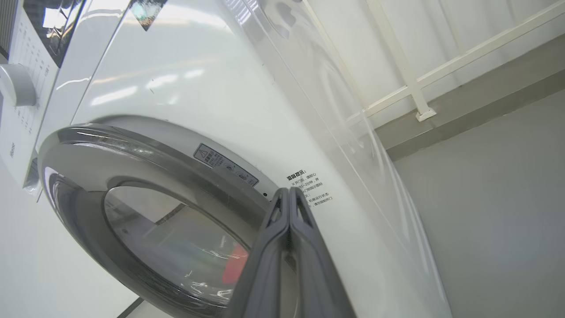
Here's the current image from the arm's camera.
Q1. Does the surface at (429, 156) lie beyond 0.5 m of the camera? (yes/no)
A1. Yes.

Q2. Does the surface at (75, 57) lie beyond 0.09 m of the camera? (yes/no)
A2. Yes.

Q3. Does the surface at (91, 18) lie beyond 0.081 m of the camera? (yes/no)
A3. Yes.

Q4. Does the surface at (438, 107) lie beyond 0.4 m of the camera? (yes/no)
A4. Yes.

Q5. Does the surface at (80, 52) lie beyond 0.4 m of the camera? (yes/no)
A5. No.

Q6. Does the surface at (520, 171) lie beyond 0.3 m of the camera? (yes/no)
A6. Yes.

